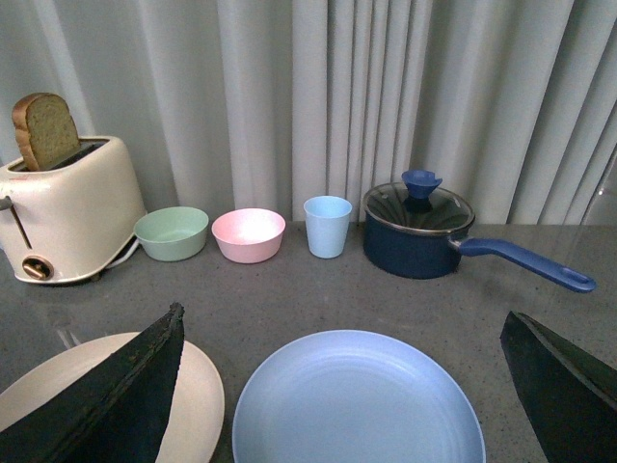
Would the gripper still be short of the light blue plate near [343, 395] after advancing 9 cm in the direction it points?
yep
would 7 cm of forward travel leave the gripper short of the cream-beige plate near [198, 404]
yep
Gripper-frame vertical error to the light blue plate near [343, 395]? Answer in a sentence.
The gripper's vertical error to the light blue plate near [343, 395], expressed in its own frame, is 26.8 cm down.
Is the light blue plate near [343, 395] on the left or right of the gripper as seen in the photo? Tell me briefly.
From what I can see, right.
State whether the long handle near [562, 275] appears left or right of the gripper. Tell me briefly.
Right, no doubt.
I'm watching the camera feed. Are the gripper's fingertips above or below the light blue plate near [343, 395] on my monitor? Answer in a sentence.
In the shot, the gripper's fingertips are above the light blue plate near [343, 395].
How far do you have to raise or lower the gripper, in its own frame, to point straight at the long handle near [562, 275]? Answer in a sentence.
The up/down offset of the long handle near [562, 275] from the tool axis, in the end effector's frame, is 18.3 cm down.
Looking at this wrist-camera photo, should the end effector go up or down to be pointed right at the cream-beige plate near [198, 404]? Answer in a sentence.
It has to go down to point at the cream-beige plate near [198, 404].
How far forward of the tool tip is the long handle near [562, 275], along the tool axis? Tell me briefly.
27.4 cm more.
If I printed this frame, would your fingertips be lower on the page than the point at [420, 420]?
Nope.
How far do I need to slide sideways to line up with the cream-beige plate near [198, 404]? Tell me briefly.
For the cream-beige plate near [198, 404]: 11.6 cm to the left.
